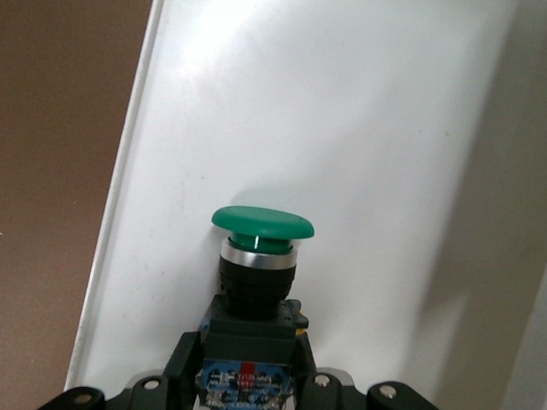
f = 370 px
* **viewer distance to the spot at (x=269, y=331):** 5.2 in
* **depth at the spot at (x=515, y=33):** 6.6 in
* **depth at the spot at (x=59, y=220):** 8.8 in
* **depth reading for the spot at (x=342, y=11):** 6.1 in
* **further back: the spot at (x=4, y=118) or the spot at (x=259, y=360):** The spot at (x=4, y=118)
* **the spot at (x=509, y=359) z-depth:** 7.2 in
